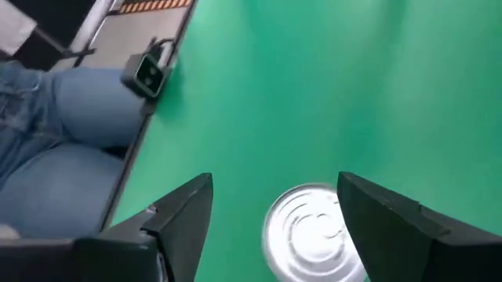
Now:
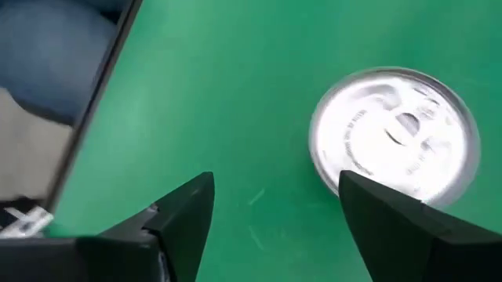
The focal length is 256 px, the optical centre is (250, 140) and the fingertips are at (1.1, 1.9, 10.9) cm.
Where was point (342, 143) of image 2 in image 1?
[286, 244]
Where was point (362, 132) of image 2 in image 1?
[300, 232]
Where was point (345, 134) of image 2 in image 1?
[288, 237]
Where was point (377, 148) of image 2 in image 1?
[312, 243]
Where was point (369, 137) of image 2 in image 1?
[306, 235]
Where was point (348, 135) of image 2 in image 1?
[290, 237]
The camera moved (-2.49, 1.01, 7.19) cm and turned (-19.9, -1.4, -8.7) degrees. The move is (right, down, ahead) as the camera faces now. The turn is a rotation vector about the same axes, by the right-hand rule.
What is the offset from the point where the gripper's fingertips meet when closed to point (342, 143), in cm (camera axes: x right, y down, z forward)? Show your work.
Match in image 1: (286, 244)
Lens distortion: small
Corrected for the turn = (286, 244) rotated by (19.9, 1.4, 8.7) degrees = (281, 155)
Parallax in x = 281 - 342 = -61 px
Pixels from centre = 281 - 250 = 31 px
Depth = (focal length * move right - pixels from centre * move ahead) / parallax = (256 * (-2.49) - 31 * 7.19) / (-61) = (-637.44 - 222.89) / (-61) = -860.33 / (-61) = 14.1 cm
Right of the camera = (x - centre x) * depth / focal length = (342 - 250) * 14.1 / 256 = 5.1 cm
Down from the camera = (y - centre y) * depth / focal length = (143 - 140) * 14.1 / 256 = 0.2 cm
Offset = (right, down, depth) - fingertips = (5.1, 0.2, 14.1) - (1.1, 1.9, 10.9) = (4.0, -1.7, 3.2) cm
Between the fingers? no
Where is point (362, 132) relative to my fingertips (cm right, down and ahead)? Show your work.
Match in image 1: (300, 232)
Lens distortion: small
Corrected for the turn = (300, 232) rotated by (19.9, 1.4, 8.7) degrees = (296, 146)
Parallax in x = 296 - 362 = -66 px
Pixels from centre = 296 - 250 = 46 px
Depth = (focal length * move right - pixels from centre * move ahead) / parallax = (256 * (-2.49) - 46 * 7.19) / (-66) = (-637.44 - 330.74) / (-66) = -968.18 / (-66) = 14.7 cm
Right of the camera = (x - centre x) * depth / focal length = (362 - 250) * 14.7 / 256 = 6.4 cm
Down from the camera = (y - centre y) * depth / focal length = (132 - 140) * 14.7 / 256 = -0.5 cm
Offset = (right, down, depth) - fingertips = (6.4, -0.5, 14.7) - (1.1, 1.9, 10.9) = (5.3, -2.4, 3.8) cm
Between the fingers? no
